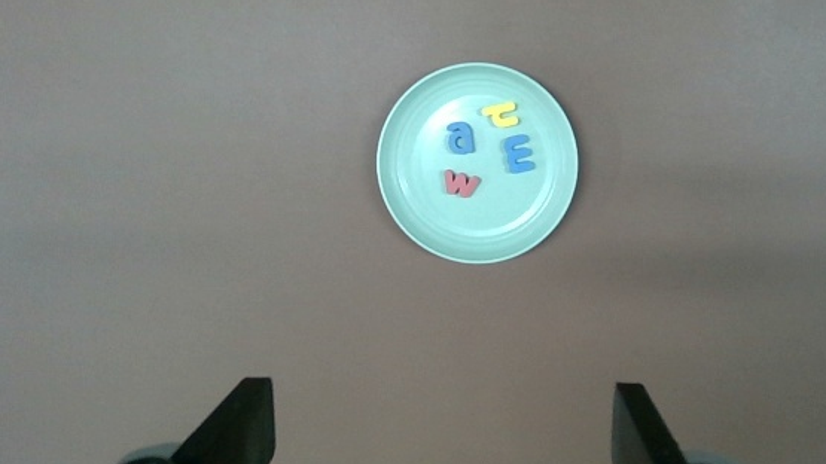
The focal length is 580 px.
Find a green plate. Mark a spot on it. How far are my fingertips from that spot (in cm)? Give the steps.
Where the fingertips would meet: at (444, 411), depth ≈ 16.4 cm
Green plate: at (478, 153), depth ≈ 59.0 cm
Ahead = object depth - fingertip depth = 59.0 - 16.4 = 42.6 cm
Right of the fingertips ≈ 0.8 cm
Down from the fingertips ≈ -10.3 cm
Straight-line distance = sqrt(ahead^2 + right^2 + down^2) = sqrt(42.6^2 + 0.8^2 + (-10.3)^2) = 43.8 cm
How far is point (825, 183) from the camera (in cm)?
58.0
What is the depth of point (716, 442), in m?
0.626
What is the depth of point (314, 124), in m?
0.599
